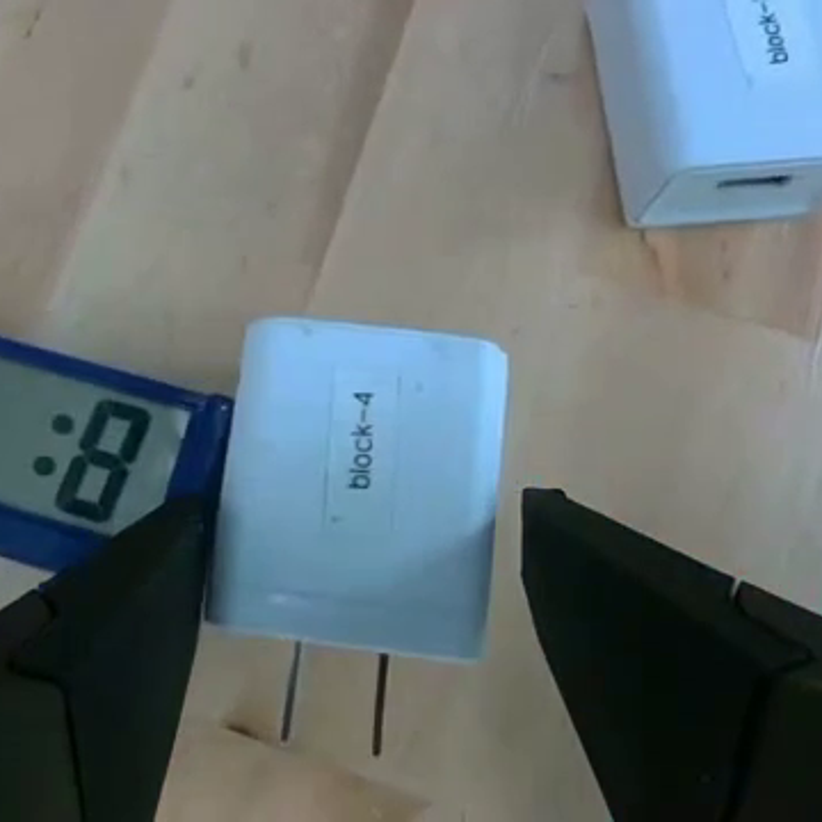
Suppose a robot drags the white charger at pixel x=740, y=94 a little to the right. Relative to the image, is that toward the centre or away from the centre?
Away from the centre
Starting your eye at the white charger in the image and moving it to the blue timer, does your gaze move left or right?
Left
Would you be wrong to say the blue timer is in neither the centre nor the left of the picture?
Yes
